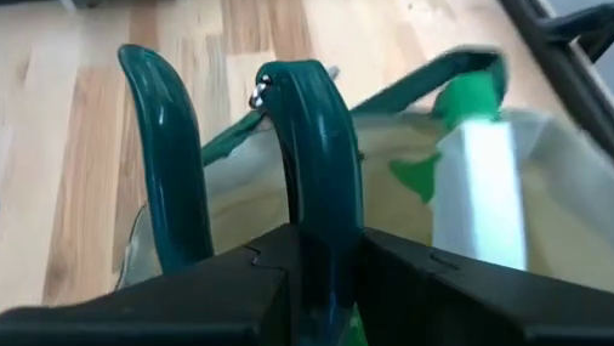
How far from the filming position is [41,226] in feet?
0.878

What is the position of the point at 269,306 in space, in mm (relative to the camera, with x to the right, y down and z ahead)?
(-4, 16, 46)

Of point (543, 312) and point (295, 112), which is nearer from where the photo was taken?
point (543, 312)

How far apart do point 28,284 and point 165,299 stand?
0.266 metres

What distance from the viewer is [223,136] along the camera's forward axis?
29.7 cm

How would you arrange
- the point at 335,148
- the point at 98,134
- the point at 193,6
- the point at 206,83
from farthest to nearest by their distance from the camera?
1. the point at 193,6
2. the point at 206,83
3. the point at 98,134
4. the point at 335,148

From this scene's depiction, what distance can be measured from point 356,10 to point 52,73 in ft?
0.929

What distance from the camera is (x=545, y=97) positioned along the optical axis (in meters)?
0.334

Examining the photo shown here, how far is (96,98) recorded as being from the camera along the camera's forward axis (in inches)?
12.75

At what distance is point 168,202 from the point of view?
10.3 cm

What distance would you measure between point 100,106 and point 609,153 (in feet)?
1.306

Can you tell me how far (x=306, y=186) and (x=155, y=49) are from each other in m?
0.315

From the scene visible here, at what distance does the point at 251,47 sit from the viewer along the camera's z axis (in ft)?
1.169

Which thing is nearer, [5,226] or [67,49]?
[5,226]

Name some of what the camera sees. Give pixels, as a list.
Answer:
- white-and-green spray bottle (479,186)

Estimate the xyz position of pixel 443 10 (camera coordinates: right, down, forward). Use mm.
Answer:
(131, -156, 385)

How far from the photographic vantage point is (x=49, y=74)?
33.5cm

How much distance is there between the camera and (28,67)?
0.339 metres
